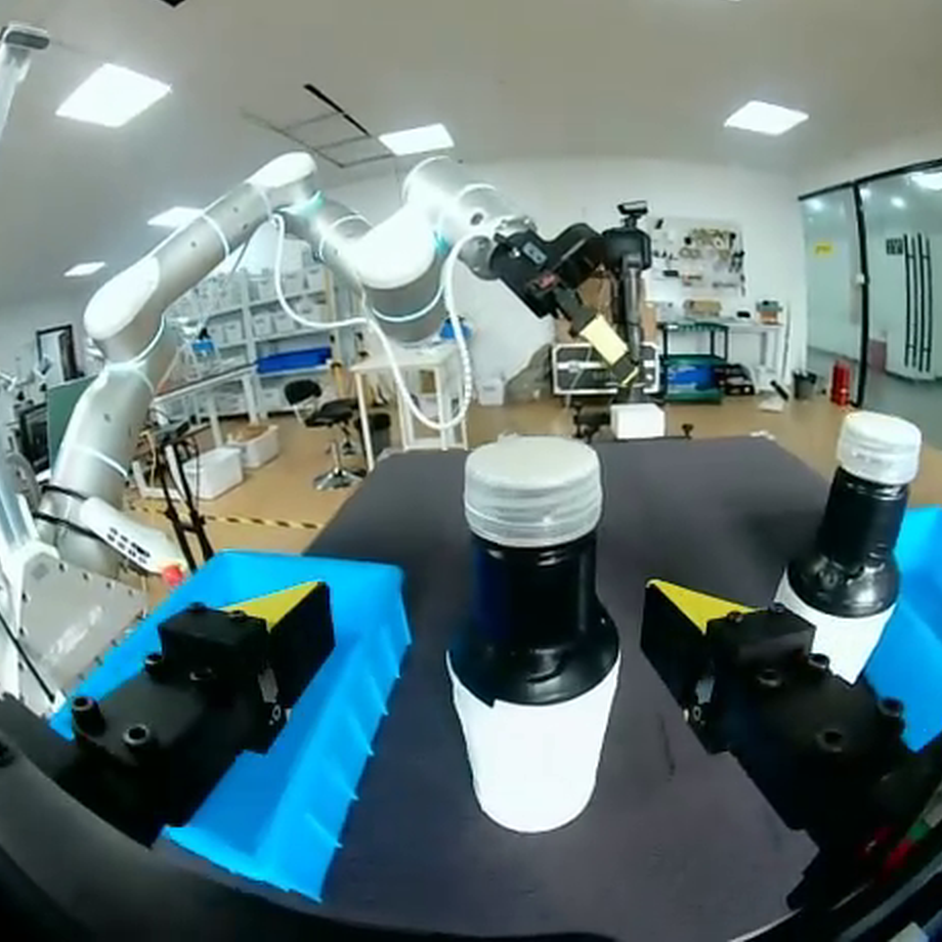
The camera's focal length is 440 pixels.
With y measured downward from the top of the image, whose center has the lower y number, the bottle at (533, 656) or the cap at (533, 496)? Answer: the cap
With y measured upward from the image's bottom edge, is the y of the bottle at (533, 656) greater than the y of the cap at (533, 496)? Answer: no
